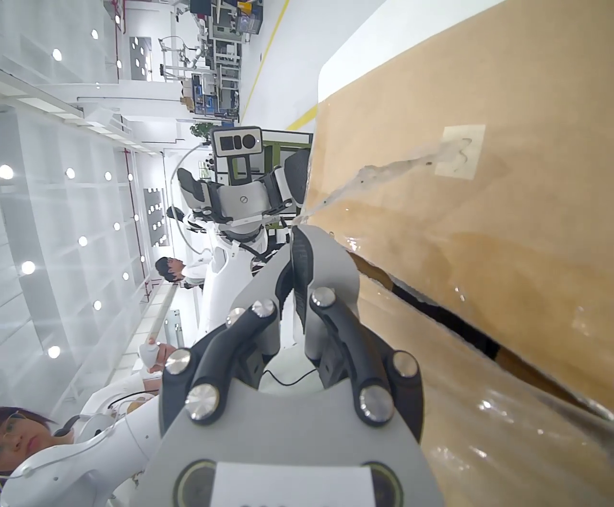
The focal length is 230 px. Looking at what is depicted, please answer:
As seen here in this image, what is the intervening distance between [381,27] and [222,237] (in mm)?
401

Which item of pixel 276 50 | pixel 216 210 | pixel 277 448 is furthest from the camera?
pixel 276 50

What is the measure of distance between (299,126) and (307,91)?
0.320 metres

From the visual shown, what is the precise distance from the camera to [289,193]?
0.826 feet

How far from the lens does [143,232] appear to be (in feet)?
21.514

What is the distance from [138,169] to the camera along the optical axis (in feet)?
20.907

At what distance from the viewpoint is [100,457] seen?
317mm

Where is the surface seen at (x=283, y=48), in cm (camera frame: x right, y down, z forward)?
(-16.1, -221.8, 246.3)

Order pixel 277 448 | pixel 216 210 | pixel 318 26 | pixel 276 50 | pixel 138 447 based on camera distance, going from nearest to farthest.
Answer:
1. pixel 277 448
2. pixel 216 210
3. pixel 138 447
4. pixel 318 26
5. pixel 276 50

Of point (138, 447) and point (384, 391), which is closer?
point (384, 391)

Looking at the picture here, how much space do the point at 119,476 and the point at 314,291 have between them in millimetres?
506

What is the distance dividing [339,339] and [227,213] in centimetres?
21.7

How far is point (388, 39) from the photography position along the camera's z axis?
31.5 cm

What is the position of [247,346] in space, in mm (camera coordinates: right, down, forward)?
(-16, 32, 73)

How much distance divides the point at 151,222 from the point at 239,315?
7.770 metres

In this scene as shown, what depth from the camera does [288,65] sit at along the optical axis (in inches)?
93.77

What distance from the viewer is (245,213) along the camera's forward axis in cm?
26.3

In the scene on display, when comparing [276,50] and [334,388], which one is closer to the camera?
[334,388]

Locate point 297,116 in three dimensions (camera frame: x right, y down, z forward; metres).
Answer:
(-0.014, -1.296, 2.281)

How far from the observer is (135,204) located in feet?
21.171

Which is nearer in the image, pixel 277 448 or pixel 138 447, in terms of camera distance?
pixel 277 448

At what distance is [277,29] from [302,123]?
151.3cm

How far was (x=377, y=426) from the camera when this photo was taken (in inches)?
2.03
